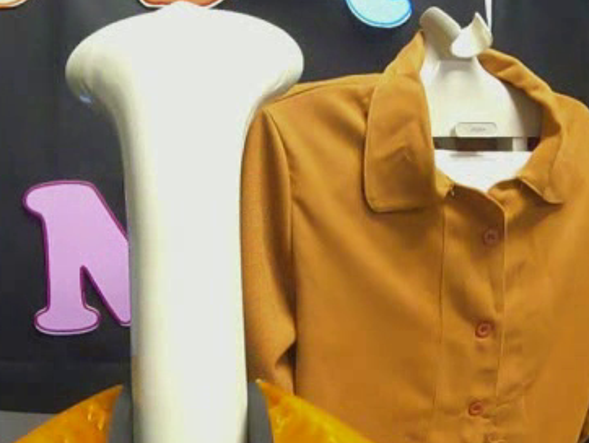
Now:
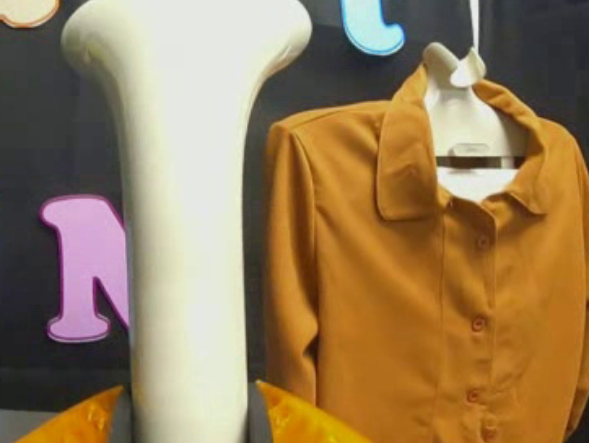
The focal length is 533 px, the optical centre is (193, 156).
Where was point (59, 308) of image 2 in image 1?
[46, 299]
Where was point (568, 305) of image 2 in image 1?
[586, 305]
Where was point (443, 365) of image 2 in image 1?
[441, 375]
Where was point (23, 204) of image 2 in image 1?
[6, 191]
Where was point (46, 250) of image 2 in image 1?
[31, 238]
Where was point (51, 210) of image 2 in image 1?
[35, 197]
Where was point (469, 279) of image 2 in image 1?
[473, 278]
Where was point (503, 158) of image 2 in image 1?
[514, 139]
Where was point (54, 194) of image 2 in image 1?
[38, 180]
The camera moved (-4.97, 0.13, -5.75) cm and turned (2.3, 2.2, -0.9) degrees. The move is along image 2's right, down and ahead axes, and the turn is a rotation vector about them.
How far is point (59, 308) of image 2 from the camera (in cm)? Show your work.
In image 1: (46, 299)
Lens distortion: too large to triangulate
Depth ~ 91.3 cm
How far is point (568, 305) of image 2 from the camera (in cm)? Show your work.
In image 1: (586, 305)
Lens distortion: too large to triangulate
Depth ~ 48.8 cm
